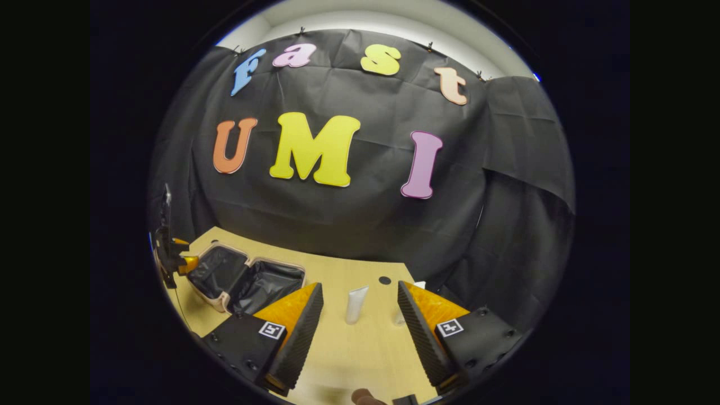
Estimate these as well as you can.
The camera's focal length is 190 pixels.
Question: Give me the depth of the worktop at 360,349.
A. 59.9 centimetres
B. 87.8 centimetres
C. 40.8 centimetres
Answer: C.

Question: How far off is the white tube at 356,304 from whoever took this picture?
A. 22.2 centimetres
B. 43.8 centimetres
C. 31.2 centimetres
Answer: B.

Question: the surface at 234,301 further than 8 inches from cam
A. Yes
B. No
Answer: A.

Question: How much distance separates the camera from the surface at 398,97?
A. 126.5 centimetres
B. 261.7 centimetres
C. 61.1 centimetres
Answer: C.

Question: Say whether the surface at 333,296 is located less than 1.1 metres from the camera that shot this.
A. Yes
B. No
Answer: A.

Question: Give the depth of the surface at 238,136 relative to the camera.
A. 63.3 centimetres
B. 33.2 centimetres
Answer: A.

